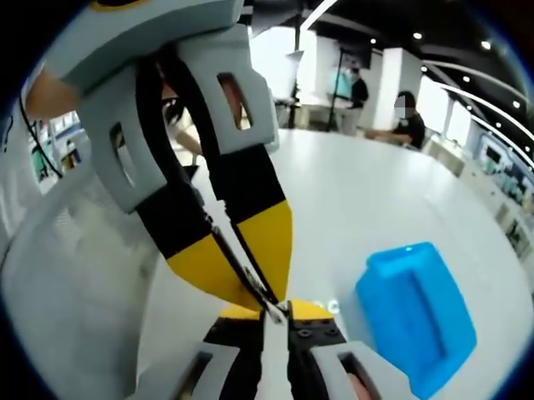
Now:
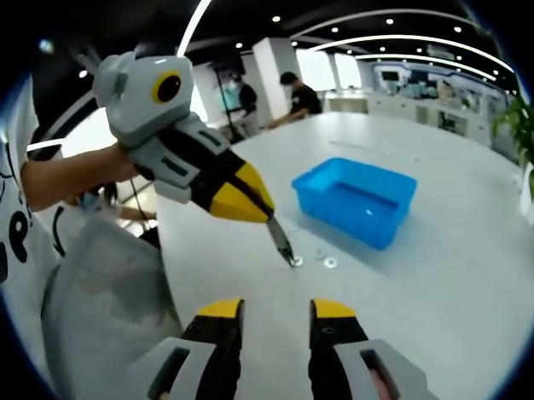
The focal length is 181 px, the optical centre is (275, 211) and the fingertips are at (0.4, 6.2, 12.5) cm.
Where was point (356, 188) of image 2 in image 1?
[423, 293]
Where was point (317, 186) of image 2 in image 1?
[389, 271]
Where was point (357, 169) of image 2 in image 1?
[437, 267]
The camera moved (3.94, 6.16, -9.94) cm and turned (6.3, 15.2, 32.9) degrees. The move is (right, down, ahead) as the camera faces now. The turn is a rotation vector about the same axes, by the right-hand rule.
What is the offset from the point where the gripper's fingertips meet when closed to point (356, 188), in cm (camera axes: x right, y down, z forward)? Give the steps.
Same point in image 1: (423, 293)
Lens distortion: large, but it has little effect on this depth
Without the rotation = (423, 293) rotated by (-6.3, -15.2, -32.9) degrees = (382, 231)
Disparity in y = 231 - 188 = 43 px
Pixels from centre = 231 - 211 = 20 px
Depth = (focal length * move down - pixels from centre * move ahead) / disparity = (181 * 6.16 - 20 * (-9.94)) / 43 = (1114.96 - (-198.8)) / 43 = 1313.76 / 43 = 30.6 cm
Right of the camera ~ 14.7 cm
Down from the camera ~ -4.3 cm
From the fingertips = (right, down, depth) - fingertips = (14.7, -4.3, 30.6) - (0.4, 6.2, 12.5) = (14.3, -10.5, 18.1) cm
Between the fingers? no
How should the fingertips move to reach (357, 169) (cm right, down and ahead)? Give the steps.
Same point in image 1: (437, 267)
Lens distortion: too large to triangulate
Depth by eye ~ 28.4 cm
Right of the camera ~ 14.3 cm
Down from the camera ~ -7.3 cm
From the fingertips = (right, down, depth) - fingertips = (14.3, -7.3, 28.4) - (0.4, 6.2, 12.5) = (13.9, -13.5, 15.9) cm
Between the fingers? no
